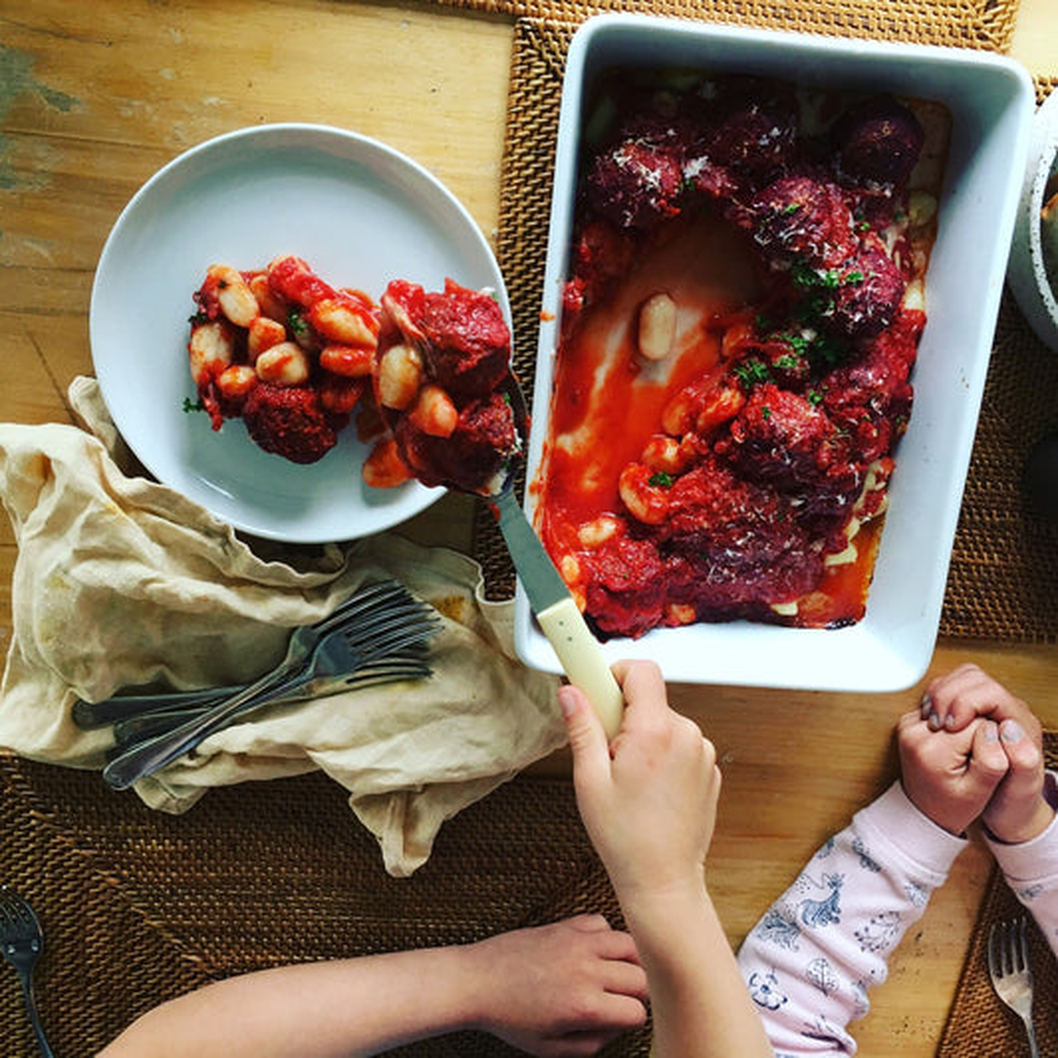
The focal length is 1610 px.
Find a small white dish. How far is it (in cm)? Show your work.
Location: (937, 366)
Edges: (830, 687), (836, 38)
Size in pixels = √((836 − 830)² + (687 − 38)²) = 649 px
Real size ≈ 33.2 cm
Distance = focal length × real size / size in pixels = 1610 × 33.2 / 649 = 82.4 cm
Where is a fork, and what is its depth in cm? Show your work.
Location: (292, 660)
Edges: (82, 727), (411, 596)
Size in pixels = √((411 − 82)² + (727 − 596)²) = 354 px
Real size ≈ 19.5 cm
Distance = focal length × real size / size in pixels = 1610 × 19.5 / 354 = 88.7 cm
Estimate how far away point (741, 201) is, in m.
0.83
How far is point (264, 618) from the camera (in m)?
0.88
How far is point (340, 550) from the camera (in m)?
0.89
